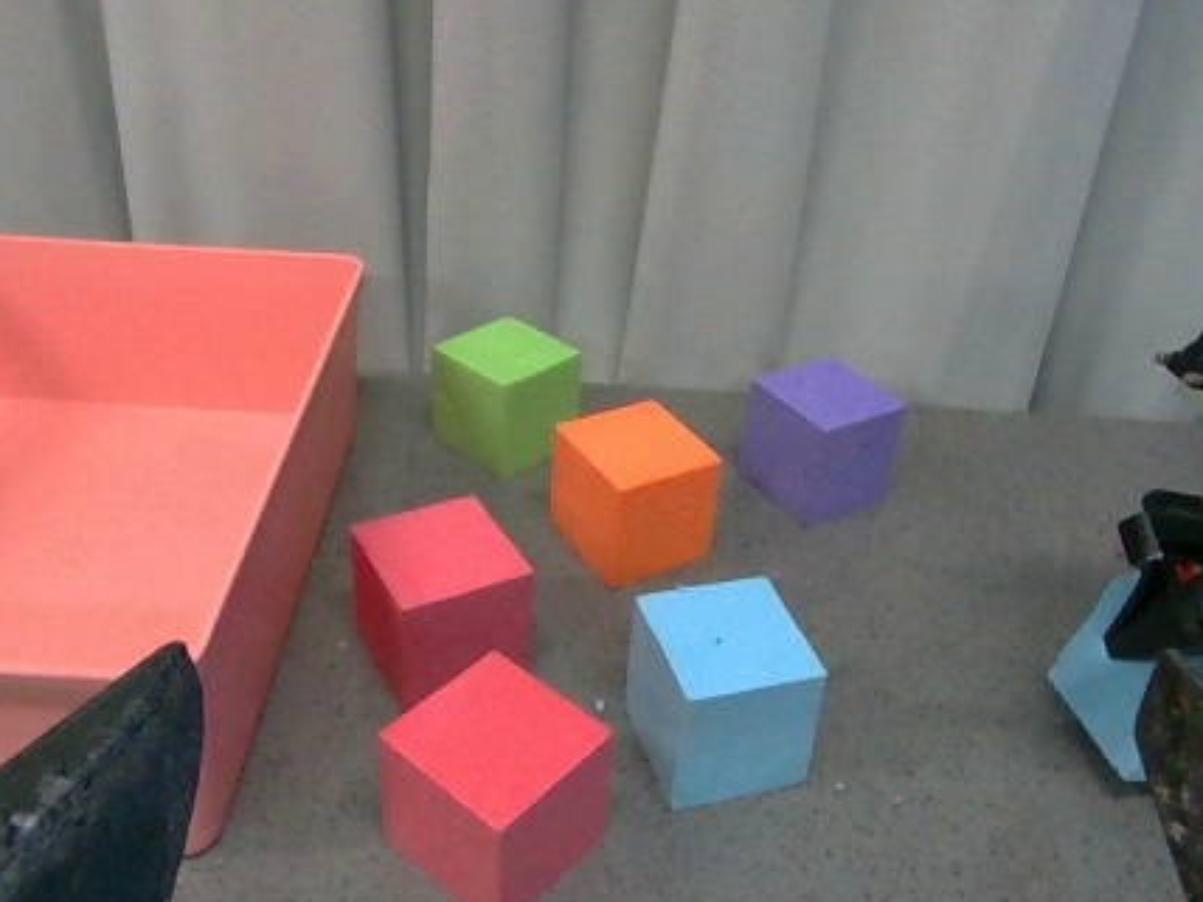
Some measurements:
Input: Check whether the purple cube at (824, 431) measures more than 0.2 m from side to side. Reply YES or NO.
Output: NO
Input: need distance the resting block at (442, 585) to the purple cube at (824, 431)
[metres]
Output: Roughly 0.227 m in a straight line.
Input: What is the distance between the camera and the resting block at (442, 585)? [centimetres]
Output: It's 45.4 cm away.
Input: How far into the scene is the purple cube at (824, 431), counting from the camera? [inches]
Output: That's 22.5 in.
